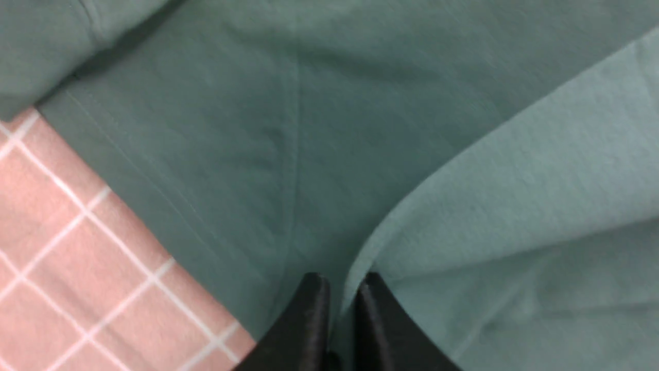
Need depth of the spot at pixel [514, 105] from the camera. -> 17.2 centimeters.
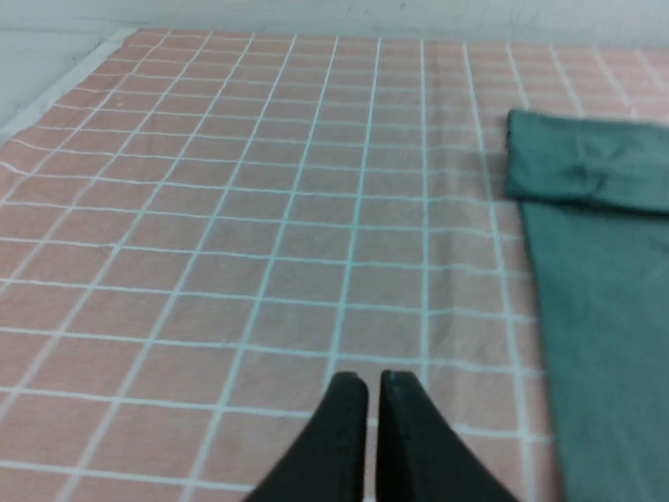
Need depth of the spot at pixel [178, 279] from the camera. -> 35.4 centimeters.
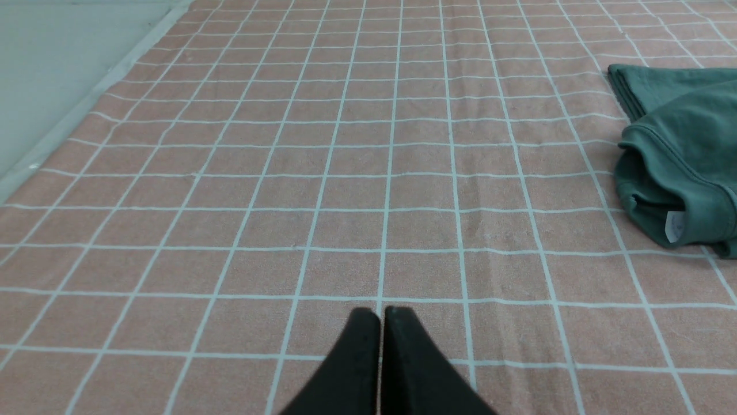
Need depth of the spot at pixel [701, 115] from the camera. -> 34.9 centimeters.
